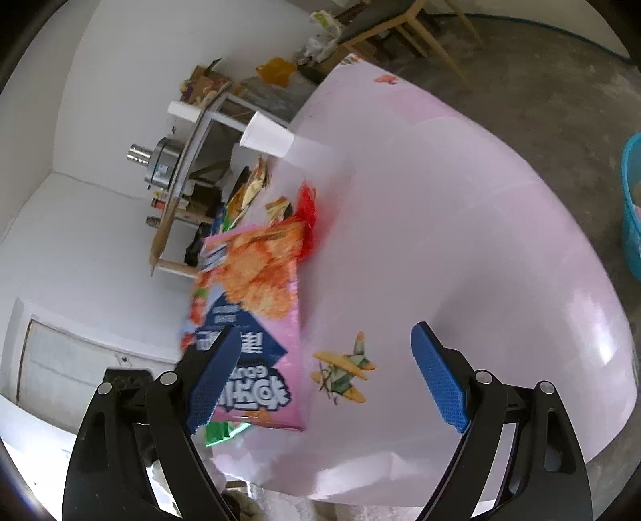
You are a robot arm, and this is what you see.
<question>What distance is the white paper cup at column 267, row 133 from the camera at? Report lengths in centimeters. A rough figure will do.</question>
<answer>37</answer>
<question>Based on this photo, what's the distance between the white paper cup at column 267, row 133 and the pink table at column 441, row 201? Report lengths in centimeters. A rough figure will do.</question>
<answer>33</answer>
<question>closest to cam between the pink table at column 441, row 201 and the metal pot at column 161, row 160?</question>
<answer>pink table</answer>
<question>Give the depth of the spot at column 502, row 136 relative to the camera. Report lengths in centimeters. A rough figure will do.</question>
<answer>52</answer>
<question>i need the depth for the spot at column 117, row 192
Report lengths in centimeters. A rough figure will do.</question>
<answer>205</answer>
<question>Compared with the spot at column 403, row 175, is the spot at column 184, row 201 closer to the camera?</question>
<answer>no</answer>
